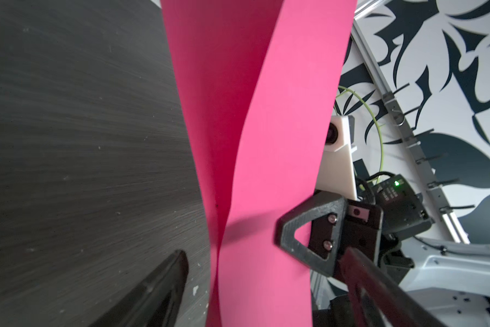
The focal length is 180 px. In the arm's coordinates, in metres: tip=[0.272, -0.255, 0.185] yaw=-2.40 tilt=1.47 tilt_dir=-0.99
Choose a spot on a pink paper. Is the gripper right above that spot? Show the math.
Pink paper: at (302, 74)
Where the gripper would land: (89, 314)
Error right in the image ≈ -0.056 m, ignoring height (the point only appears right of the landing spot because of the viewpoint)
Error up in the image ≈ 0.040 m
Image right, in the arm's axes = (cos(yaw), sin(yaw)) = (cos(-2.40), sin(-2.40)) = (-0.737, -0.675)
Image up, in the arm's axes = (-sin(yaw), cos(yaw)) = (0.675, -0.737)
Move = error right · image right + error up · image up = -0.056 · (-0.737, -0.675) + 0.040 · (0.675, -0.737) = (0.068, 0.008) m
Target = tip + move = (0.272, -0.255) + (0.068, 0.008) = (0.340, -0.247) m
Length of the move = √(0.068² + 0.008²) = 0.068 m
Lined up (within 0.02 m)? 0.068 ≥ 0.02, so no
